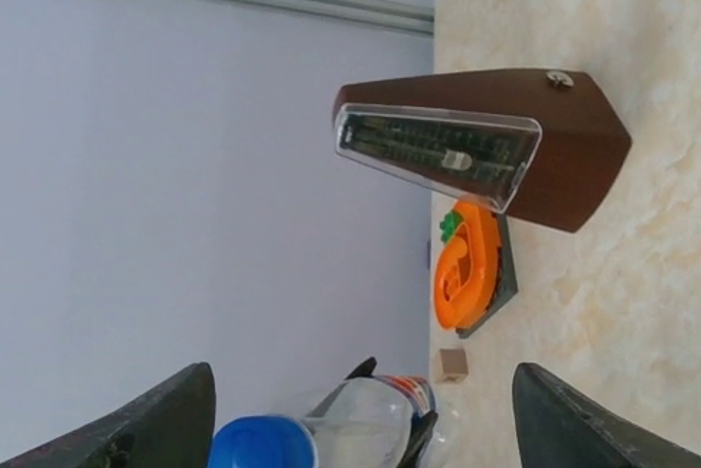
Which side of the blue cap at (260, 464) is the midpoint between the blue cap at (260, 464) and the brown metronome, right or left?
1: left 2: right
2
If this scene were split into depth-ordered layers for compositing, would the layer for the brown metronome sit above the layer for the blue cap at (260, 464)?
1: yes 2: no
2
With two side-by-side cameras at this spot, which would have the bigger pixel offset between views: the brown metronome or the blue cap at (260, 464)?
1: the brown metronome 2: the blue cap
2
Which of right or left would make the claim 'the brown metronome isn't on the gripper's ___' a lie, judging by the camera view?
1: left 2: right
2
If objects in the photo were listed from top to bottom, which of the brown metronome or the blue cap at (260, 464) would come earlier?
1: the blue cap 2: the brown metronome
2
